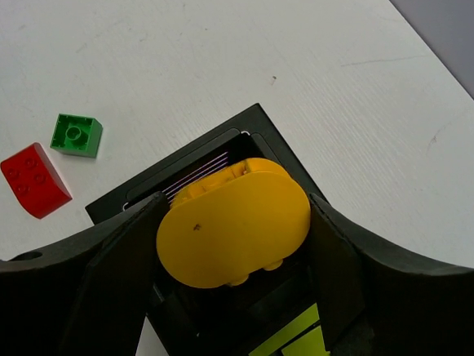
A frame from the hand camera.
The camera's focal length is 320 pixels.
> Figure out the length of the yellow brick at (232, 229). Tell me briefly.
6.2 cm, roughly.
> how far between the yellow brick at (232, 229) and the black box at (175, 164)
Tell me briefly.
6.0 cm
> I'm about to grab the yellow brick at (232, 229). How wide is it? Answer in a sentence.
It's about 4.3 cm across.
